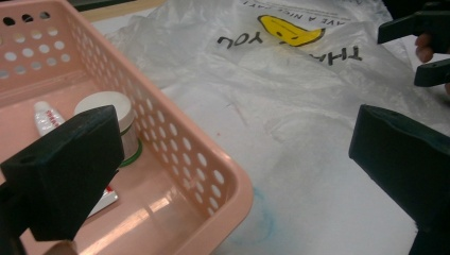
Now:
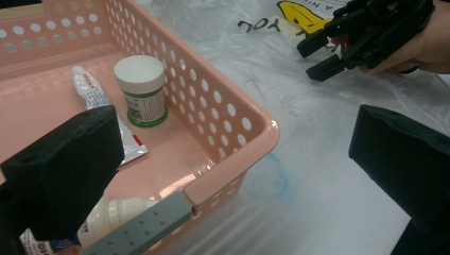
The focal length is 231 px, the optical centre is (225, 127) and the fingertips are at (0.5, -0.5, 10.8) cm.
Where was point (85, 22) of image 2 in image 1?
[50, 51]
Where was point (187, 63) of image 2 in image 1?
[153, 103]
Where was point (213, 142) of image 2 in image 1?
[189, 186]
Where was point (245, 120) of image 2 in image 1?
[217, 173]
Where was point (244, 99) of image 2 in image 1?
[214, 151]
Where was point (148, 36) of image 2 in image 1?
[113, 70]
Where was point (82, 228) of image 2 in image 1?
out of view
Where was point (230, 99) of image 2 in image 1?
[200, 148]
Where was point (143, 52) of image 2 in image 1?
[112, 84]
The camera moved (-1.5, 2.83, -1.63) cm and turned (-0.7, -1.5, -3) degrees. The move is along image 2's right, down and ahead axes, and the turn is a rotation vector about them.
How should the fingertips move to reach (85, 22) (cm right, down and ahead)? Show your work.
Same point in image 1: (50, 51)
Lens distortion: small
Without the rotation = (50, 51) rotated by (0.7, 1.5, 3) degrees = (63, 41)
Parallax in x = 63 - 85 = -22 px
Pixels from centre = 63 - 225 = -162 px
Depth = (focal length * move right - pixels from centre * move ahead) / parallax = (231 * (-1.5) - (-162) * (-1.63)) / (-22) = (-346.5 - 264.06) / (-22) = -610.56 / (-22) = 27.8 cm
Right of the camera: about -17.1 cm
Down from the camera: about -12.7 cm
Offset = (right, down, depth) - fingertips = (-17.1, -12.7, 27.8) - (0.5, -0.5, 10.8) = (-17.6, -12.2, 17.0) cm
Would the fingertips close on that exact spot? no
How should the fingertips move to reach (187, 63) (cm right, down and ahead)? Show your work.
Same point in image 1: (153, 103)
Lens distortion: small
Without the rotation = (153, 103) rotated by (0.7, 1.5, 3) degrees = (161, 97)
Parallax in y = 97 - 63 = 34 px
Pixels from centre = 97 - 127 = -30 px
Depth = (focal length * move down - pixels from centre * move ahead) / parallax = (231 * 2.83 - (-30) * (-1.63)) / 34 = (653.73 - 48.9) / 34 = 604.83 / 34 = 17.8 cm
Right of the camera = (x - centre x) * depth / focal length = (187 - 225) * 17.8 / 231 = -2.9 cm
Down from the camera = (y - centre y) * depth / focal length = (63 - 127) * 17.8 / 231 = -4.9 cm
Offset = (right, down, depth) - fingertips = (-2.9, -4.9, 17.8) - (0.5, -0.5, 10.8) = (-3.4, -4.4, 7.0) cm
Would the fingertips close on that exact spot? no
